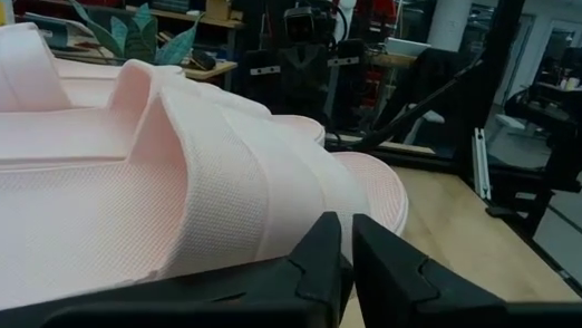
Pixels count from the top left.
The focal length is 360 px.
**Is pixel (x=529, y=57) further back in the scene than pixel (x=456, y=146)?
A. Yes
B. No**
A. Yes

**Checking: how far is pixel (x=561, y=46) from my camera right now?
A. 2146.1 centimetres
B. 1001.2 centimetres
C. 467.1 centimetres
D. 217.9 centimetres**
C. 467.1 centimetres

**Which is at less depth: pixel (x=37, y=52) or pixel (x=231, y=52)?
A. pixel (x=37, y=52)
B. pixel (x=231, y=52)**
A. pixel (x=37, y=52)

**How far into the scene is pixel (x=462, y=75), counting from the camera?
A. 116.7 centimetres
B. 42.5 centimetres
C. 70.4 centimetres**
C. 70.4 centimetres

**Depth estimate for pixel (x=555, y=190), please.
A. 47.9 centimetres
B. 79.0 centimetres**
B. 79.0 centimetres

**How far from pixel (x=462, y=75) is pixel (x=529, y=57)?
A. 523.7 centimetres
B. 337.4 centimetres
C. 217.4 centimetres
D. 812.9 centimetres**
A. 523.7 centimetres

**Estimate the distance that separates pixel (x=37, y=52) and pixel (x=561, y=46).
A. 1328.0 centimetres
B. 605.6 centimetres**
B. 605.6 centimetres

